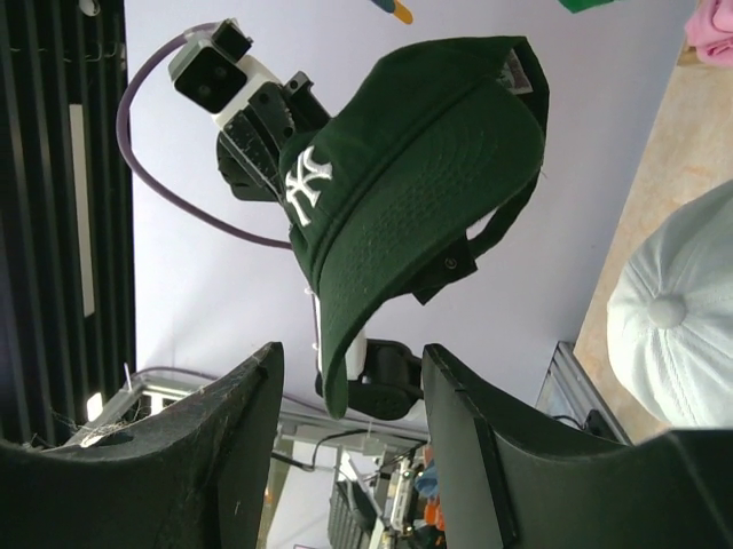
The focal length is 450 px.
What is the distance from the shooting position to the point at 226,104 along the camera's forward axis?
1.097 ft

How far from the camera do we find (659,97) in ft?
2.466

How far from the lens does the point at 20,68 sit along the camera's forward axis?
1.852m

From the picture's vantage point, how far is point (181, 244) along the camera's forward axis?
93.9 cm

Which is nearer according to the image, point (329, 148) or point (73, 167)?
point (329, 148)

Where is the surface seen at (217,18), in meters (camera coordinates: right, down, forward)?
(-0.259, -0.451, 0.771)

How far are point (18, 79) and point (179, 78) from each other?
214.8 centimetres

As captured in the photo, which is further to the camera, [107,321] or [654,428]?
[107,321]

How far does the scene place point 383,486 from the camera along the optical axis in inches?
41.88

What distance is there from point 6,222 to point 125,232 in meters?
0.830

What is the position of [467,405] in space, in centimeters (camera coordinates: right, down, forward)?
(2.0, 2.5, 8.8)

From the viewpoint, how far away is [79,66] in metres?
2.141

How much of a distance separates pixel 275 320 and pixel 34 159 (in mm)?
1773

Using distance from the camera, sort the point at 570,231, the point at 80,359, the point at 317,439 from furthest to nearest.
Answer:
the point at 80,359
the point at 317,439
the point at 570,231

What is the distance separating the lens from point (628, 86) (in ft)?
2.470

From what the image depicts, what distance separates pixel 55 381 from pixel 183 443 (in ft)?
9.704

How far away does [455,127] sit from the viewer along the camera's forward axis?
17.1cm

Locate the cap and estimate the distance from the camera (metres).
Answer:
(412, 172), 0.170 metres
